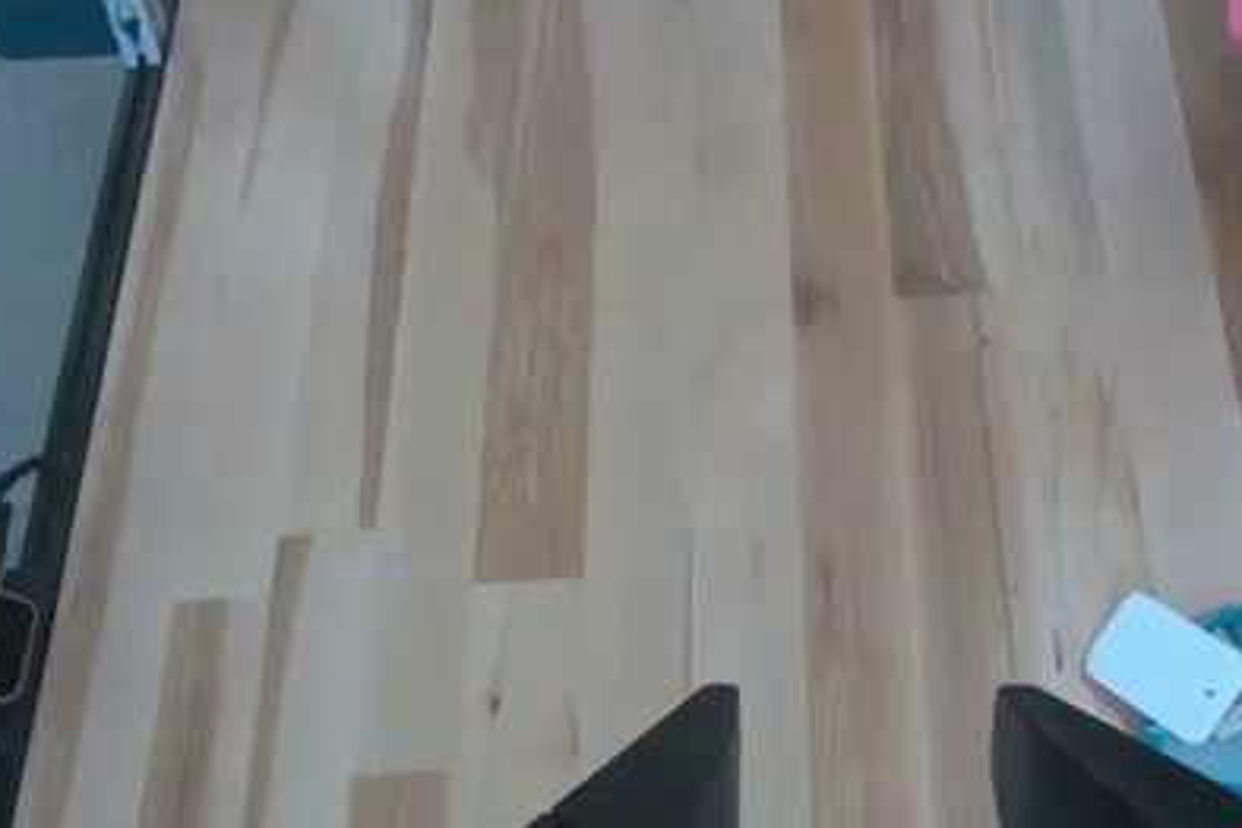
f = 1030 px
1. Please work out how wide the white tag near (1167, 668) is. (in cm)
3.4 centimetres
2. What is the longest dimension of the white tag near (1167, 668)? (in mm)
50 millimetres
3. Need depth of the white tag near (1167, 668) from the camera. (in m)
0.357 metres
